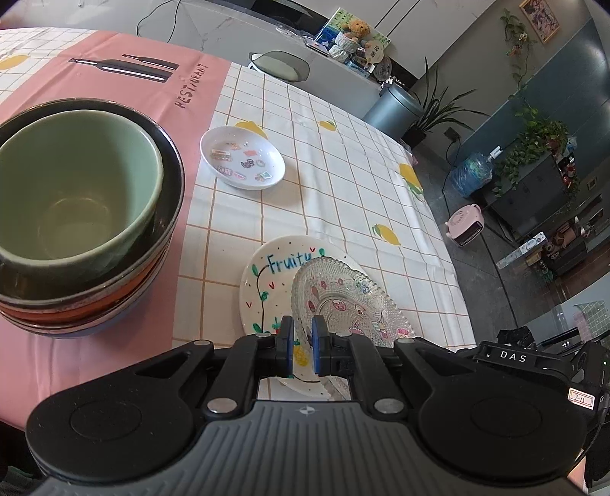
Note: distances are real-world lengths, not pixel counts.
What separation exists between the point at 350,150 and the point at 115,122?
1.248 ft

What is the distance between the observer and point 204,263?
205 millimetres

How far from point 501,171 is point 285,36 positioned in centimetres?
209.1

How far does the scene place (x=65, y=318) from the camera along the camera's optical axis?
0.078 m

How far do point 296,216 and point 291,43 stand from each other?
1310 millimetres

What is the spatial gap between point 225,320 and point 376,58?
172.1 cm

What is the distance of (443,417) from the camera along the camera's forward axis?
0.051 meters

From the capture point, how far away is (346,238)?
0.309 metres

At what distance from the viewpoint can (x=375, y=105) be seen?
1375 mm

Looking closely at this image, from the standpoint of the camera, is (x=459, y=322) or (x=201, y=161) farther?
(x=459, y=322)

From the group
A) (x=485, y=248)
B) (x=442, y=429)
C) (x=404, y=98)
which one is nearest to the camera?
(x=442, y=429)

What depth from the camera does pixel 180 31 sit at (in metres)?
0.969

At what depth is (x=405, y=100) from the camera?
4.049 feet

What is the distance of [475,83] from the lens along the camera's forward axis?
1499 millimetres

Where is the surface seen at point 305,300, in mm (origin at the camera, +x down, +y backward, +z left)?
(28, -174, 0)

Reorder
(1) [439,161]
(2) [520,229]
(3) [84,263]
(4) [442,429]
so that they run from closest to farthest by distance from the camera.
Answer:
(4) [442,429] → (3) [84,263] → (1) [439,161] → (2) [520,229]

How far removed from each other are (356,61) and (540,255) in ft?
9.917

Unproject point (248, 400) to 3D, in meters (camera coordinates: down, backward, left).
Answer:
(0.036, -0.062, 0.014)

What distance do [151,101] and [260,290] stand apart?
0.844 feet

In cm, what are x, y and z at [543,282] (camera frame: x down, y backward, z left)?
(38.7, -297.0, -337.7)

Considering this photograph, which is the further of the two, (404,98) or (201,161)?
(404,98)

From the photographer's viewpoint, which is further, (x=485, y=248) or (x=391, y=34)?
(x=485, y=248)

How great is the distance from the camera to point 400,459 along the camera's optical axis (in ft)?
0.137
